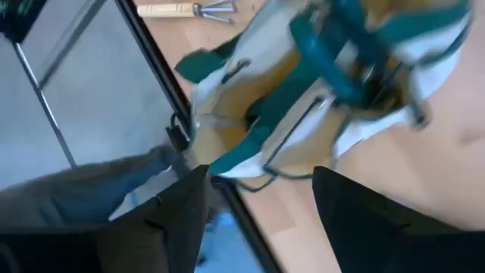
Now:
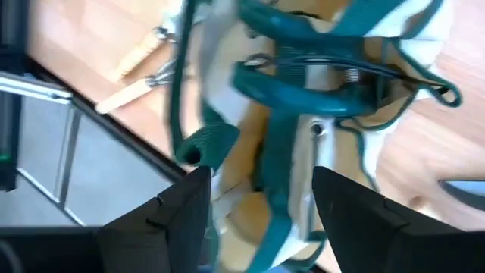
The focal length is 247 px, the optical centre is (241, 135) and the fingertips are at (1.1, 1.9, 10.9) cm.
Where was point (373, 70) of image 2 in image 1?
[385, 77]
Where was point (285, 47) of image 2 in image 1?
[336, 24]
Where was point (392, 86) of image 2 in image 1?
[387, 99]
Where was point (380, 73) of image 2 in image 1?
[385, 84]
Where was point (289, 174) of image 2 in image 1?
[280, 119]
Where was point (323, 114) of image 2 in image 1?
[334, 86]
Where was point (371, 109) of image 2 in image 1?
[366, 104]
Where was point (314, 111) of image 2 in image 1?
[330, 80]
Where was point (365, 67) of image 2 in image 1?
[381, 72]
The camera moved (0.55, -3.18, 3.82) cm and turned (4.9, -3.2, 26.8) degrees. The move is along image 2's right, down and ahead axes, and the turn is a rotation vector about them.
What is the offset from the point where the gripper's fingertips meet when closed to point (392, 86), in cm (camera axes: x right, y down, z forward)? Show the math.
Match in image 1: (387, 99)
Lens distortion: small
Without the rotation = (387, 99) rotated by (-4.9, 3.2, -26.8) degrees = (375, 53)
Shift in y = 53 - 86 = -33 px
Pixels from centre = 53 - 135 = -82 px
Depth = (focal length × move down - pixels from centre × move ahead) / shift = (247 × (-3.18) - (-82) × 3.82) / (-33) = (-785.46 - (-313.24)) / (-33) = -472.22 / (-33) = 14.3 cm
Right of the camera = (x - centre x) × depth / focal length = (392 - 241) × 14.3 / 247 = 8.7 cm
Down from the camera = (y - centre y) × depth / focal length = (86 - 135) × 14.3 / 247 = -2.8 cm
From the fingertips = (right, down, depth) - fingertips = (8.7, -2.8, 14.3) - (1.1, 1.9, 10.9) = (7.6, -4.7, 3.4) cm
Would the fingertips close on that exact spot? no
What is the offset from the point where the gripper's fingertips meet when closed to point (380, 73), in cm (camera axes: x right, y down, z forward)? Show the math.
Match in image 1: (385, 84)
Lens distortion: small
Without the rotation = (385, 84) rotated by (-4.9, 3.2, -26.8) degrees = (365, 41)
Shift in y = 41 - 73 = -32 px
Pixels from centre = 41 - 135 = -94 px
Depth = (focal length × move down - pixels from centre × move ahead) / shift = (247 × (-3.18) - (-94) × 3.82) / (-32) = (-785.46 - (-359.08)) / (-32) = -426.38 / (-32) = 13.3 cm
Right of the camera = (x - centre x) × depth / focal length = (380 - 241) × 13.3 / 247 = 7.5 cm
Down from the camera = (y - centre y) × depth / focal length = (73 - 135) × 13.3 / 247 = -3.3 cm
From the fingertips = (right, down, depth) - fingertips = (7.5, -3.3, 13.3) - (1.1, 1.9, 10.9) = (6.4, -5.2, 2.4) cm
Would the fingertips close on that exact spot? no
